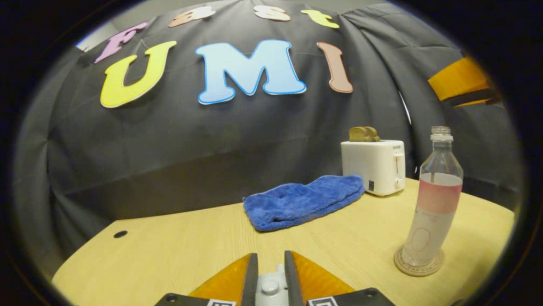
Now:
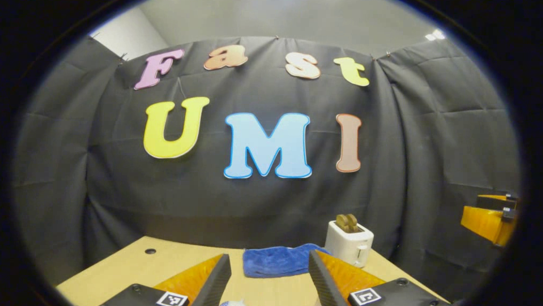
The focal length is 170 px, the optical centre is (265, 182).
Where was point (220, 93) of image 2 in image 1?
[187, 37]
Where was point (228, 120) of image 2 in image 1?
[198, 51]
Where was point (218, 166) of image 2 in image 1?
[190, 96]
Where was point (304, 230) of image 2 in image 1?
[312, 161]
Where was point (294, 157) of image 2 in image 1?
[282, 73]
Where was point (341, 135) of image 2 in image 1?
[327, 59]
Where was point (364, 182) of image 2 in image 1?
[361, 105]
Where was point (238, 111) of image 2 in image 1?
[209, 43]
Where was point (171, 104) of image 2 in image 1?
[133, 56]
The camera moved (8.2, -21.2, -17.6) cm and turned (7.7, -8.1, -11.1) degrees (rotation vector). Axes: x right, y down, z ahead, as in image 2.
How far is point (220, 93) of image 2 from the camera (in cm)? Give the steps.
Same point in image 1: (187, 37)
Lens distortion: too large to triangulate
Depth ≈ 69.8 cm
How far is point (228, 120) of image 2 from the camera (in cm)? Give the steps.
Same point in image 1: (198, 51)
Lens distortion: too large to triangulate
Depth ≈ 70.8 cm
